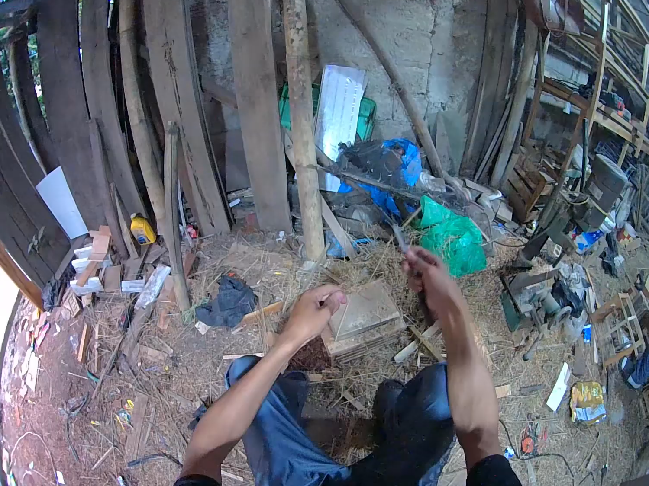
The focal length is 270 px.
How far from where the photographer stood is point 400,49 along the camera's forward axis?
111.1 centimetres

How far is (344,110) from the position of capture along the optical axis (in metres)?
1.234

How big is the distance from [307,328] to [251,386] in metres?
0.120

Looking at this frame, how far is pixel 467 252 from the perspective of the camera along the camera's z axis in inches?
38.96

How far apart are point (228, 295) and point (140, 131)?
842 mm

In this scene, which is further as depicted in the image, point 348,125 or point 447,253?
point 348,125

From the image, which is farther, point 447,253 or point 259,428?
point 447,253

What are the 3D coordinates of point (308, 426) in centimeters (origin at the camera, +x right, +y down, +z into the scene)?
(-5.8, 62.5, 75.3)

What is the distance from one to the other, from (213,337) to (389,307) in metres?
0.667

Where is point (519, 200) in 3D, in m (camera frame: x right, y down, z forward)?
(1.268, -0.281, 1.386)

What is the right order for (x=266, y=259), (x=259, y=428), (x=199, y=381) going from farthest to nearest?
1. (x=266, y=259)
2. (x=199, y=381)
3. (x=259, y=428)

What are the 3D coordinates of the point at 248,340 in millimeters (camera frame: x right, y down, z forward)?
(-285, 366, 931)

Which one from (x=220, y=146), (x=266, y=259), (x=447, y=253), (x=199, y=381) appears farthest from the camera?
(x=220, y=146)

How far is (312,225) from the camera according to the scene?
104.7 centimetres

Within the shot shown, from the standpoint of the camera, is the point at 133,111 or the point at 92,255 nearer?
the point at 133,111

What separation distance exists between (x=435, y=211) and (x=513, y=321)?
57.1cm

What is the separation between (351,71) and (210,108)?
2.550 feet

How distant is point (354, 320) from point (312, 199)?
48.3 centimetres

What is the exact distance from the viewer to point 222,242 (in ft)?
4.143

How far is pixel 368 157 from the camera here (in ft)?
3.773

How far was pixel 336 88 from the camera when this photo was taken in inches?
47.42

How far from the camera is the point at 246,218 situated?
137.2 centimetres

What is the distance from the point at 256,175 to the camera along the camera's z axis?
1162 mm
